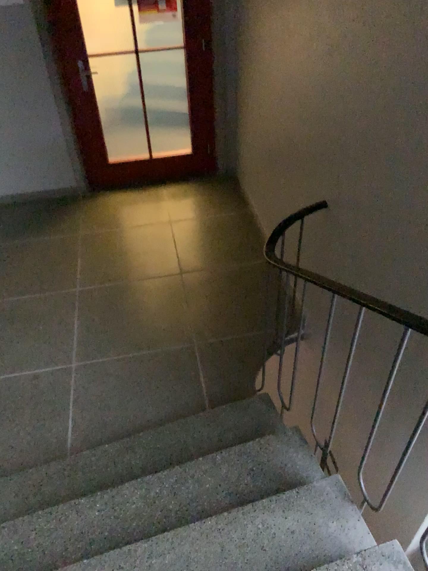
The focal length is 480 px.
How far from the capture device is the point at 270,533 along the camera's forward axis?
1.61 m

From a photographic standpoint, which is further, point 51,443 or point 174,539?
point 51,443

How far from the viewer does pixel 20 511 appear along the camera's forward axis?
201 cm

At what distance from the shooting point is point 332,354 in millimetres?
2494

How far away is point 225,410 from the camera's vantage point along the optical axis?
2383 millimetres

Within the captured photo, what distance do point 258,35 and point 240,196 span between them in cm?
130

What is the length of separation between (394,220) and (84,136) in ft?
9.92

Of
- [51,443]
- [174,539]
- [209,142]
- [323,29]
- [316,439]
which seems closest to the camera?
[174,539]

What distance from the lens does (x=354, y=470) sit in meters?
2.36

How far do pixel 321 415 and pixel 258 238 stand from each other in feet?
4.35

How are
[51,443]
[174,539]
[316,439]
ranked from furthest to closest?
[316,439] > [51,443] > [174,539]

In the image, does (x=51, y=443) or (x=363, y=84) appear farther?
(x=51, y=443)

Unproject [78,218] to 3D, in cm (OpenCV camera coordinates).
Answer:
(-113, -51, 397)

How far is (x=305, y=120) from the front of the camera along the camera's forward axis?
7.58ft

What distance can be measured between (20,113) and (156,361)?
234 cm

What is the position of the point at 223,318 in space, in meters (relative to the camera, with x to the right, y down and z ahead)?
(0.06, 0.25, 3.03)

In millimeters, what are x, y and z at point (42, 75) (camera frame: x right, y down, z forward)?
(-1304, -1554, 3637)

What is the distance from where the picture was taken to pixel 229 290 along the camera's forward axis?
3234mm

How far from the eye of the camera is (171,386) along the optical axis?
2672 millimetres

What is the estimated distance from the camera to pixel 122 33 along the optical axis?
3.60 metres

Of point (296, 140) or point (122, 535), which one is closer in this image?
point (122, 535)

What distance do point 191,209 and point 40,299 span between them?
1452 millimetres

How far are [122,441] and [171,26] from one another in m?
3.03
